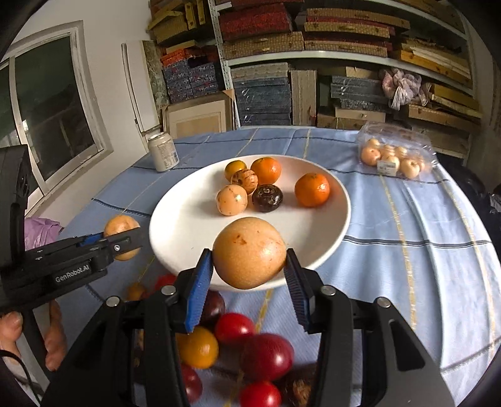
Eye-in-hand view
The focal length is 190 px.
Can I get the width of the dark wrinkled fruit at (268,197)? Roughly 4.1 centimetres.
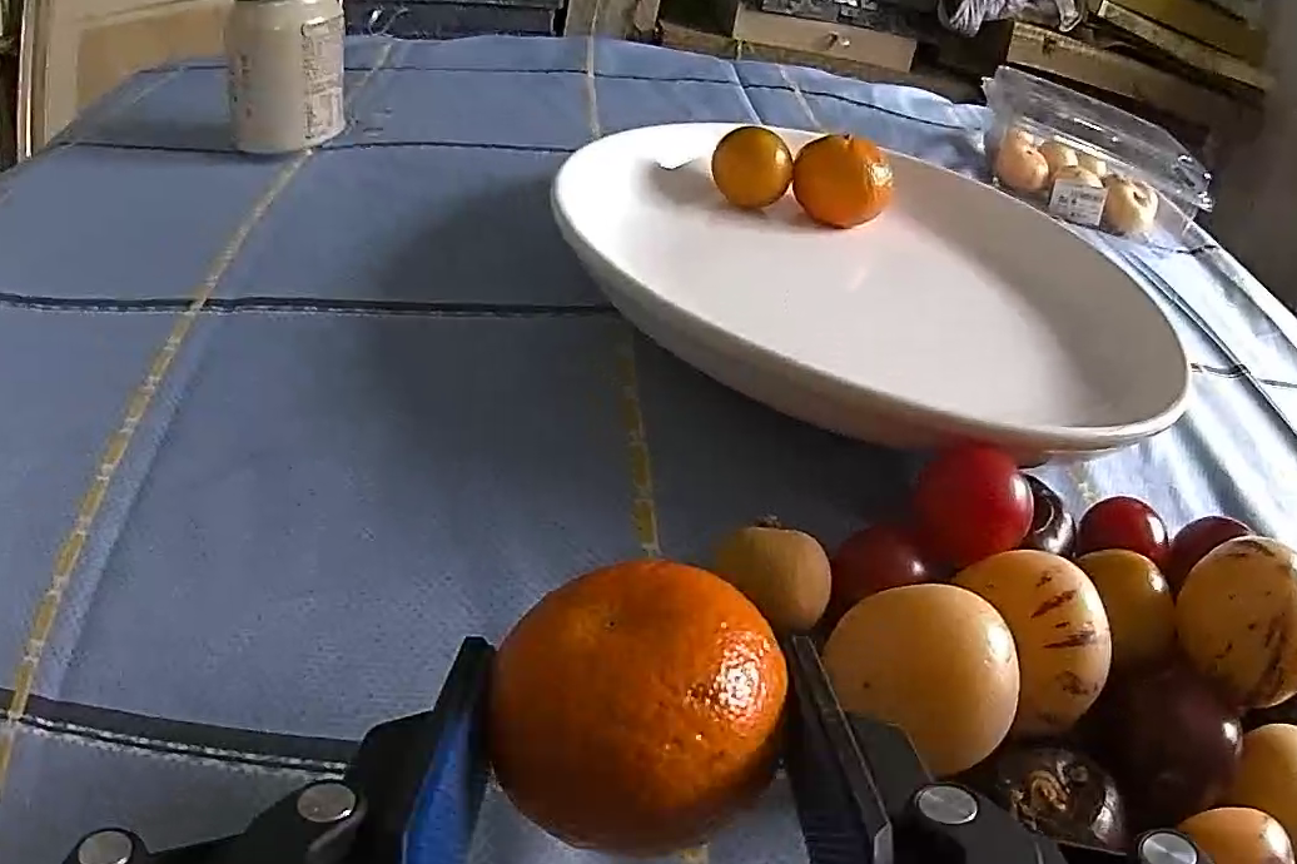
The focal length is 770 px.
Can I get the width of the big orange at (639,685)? Roughly 4.0 centimetres.
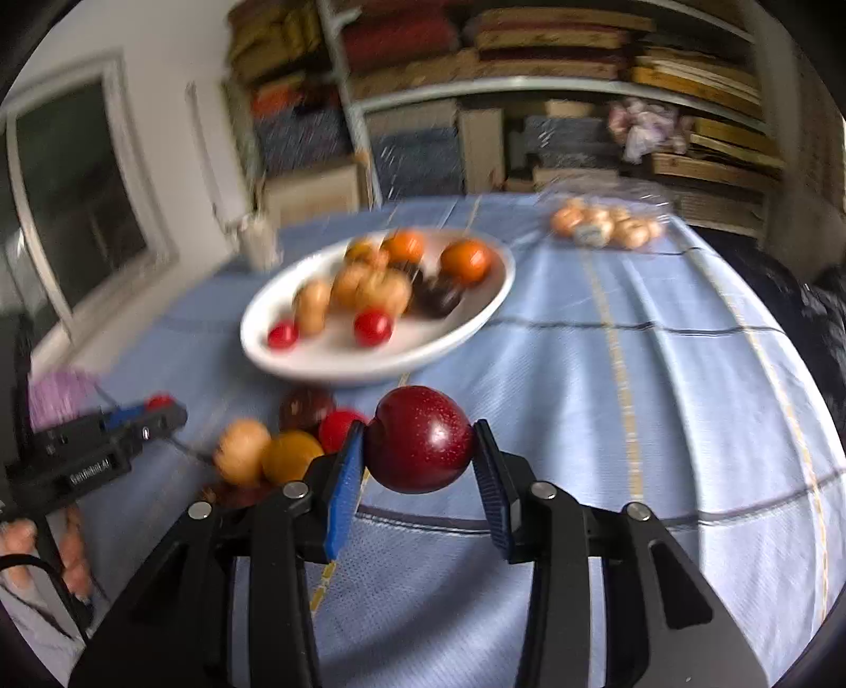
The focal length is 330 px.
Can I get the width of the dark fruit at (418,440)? Roughly 3.6 centimetres.
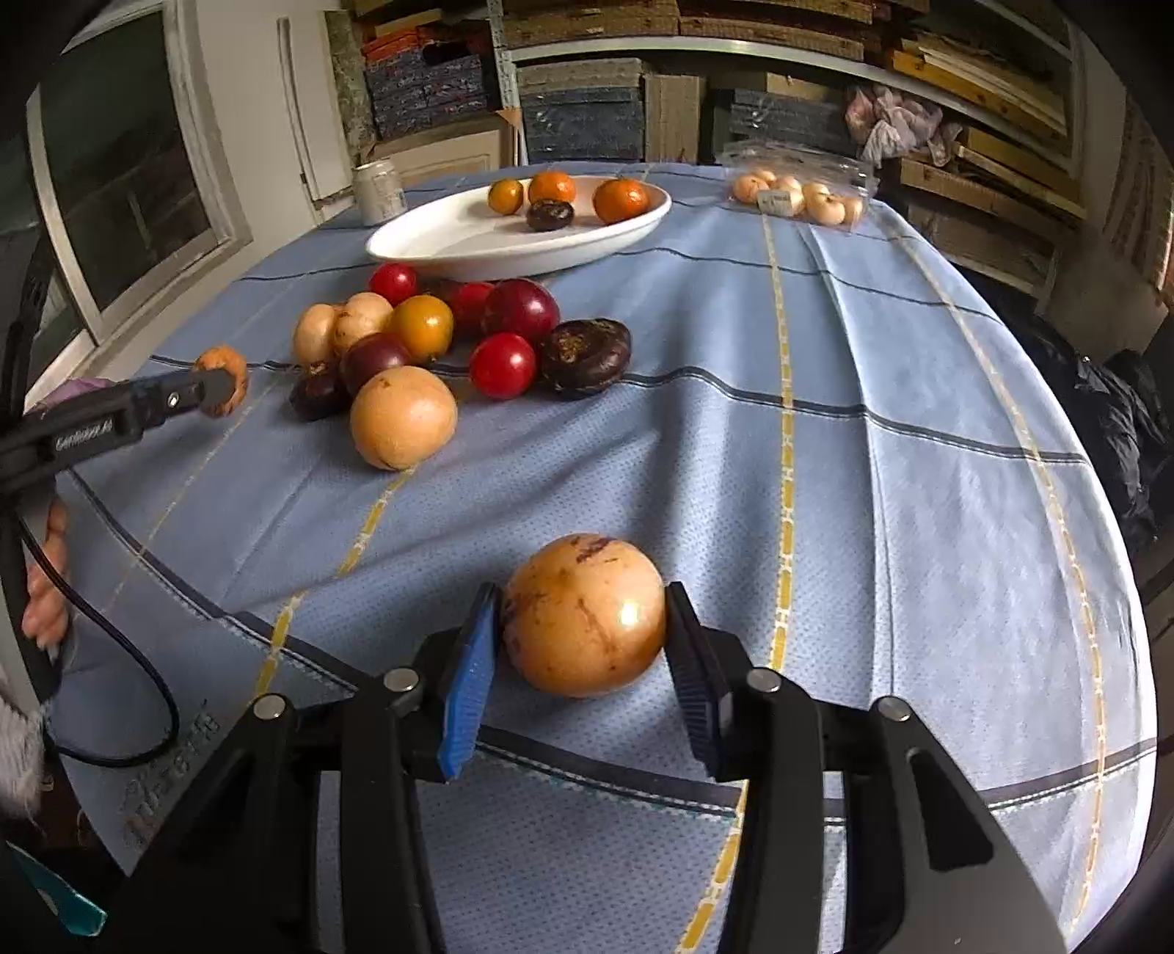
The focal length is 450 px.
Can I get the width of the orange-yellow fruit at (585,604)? Roughly 3.9 centimetres.
